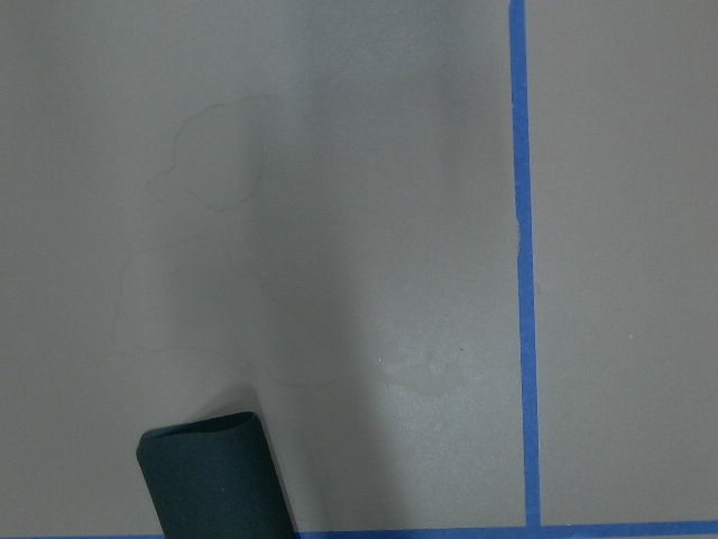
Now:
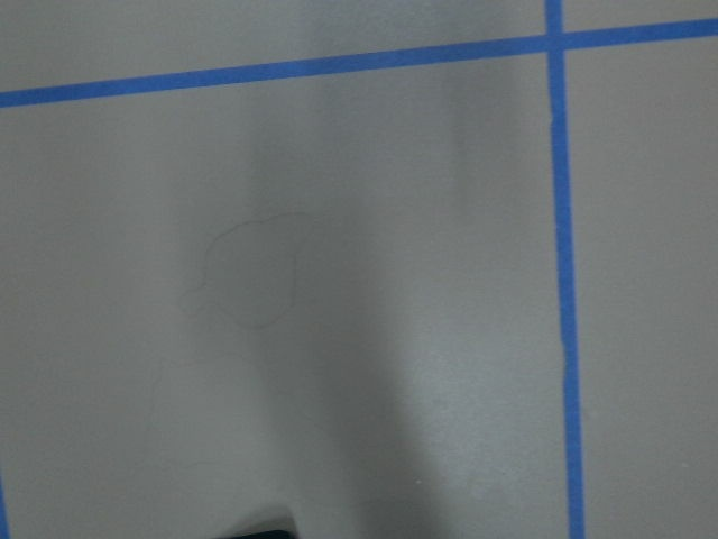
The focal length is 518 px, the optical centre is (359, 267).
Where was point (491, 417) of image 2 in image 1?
[450, 293]
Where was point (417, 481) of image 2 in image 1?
[379, 358]
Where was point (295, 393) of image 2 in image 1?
[261, 274]
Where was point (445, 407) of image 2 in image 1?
[406, 284]
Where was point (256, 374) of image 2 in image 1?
[223, 256]
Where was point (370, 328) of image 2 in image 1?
[335, 208]
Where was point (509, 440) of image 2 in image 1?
[467, 316]
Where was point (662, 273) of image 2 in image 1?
[611, 151]
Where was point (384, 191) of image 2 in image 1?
[348, 72]
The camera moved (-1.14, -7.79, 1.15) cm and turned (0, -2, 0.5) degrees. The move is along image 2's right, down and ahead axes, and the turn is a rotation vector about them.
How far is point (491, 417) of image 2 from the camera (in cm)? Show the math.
Same point in image 1: (450, 293)
Lens distortion: small
Corrected for the turn = (450, 293) rotated by (0, 2, -0.5) degrees = (469, 292)
Shift in y = 292 - 417 = -125 px
Pixels from centre = 292 - 267 = 25 px
Depth = (focal length * move down - pixels from centre * move ahead) / shift = (518 * (-7.79) - 25 * 1.15) / (-125) = (-4035.22 - 28.75) / (-125) = -4063.97 / (-125) = 32.5 cm
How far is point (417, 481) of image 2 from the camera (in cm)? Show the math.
Same point in image 1: (379, 358)
Lens distortion: small
Corrected for the turn = (379, 358) rotated by (0, 2, -0.5) degrees = (398, 358)
Shift in y = 358 - 481 = -123 px
Pixels from centre = 358 - 267 = 91 px
Depth = (focal length * move down - pixels from centre * move ahead) / shift = (518 * (-7.79) - 91 * 1.15) / (-123) = (-4035.22 - 104.65) / (-123) = -4139.87 / (-123) = 33.7 cm
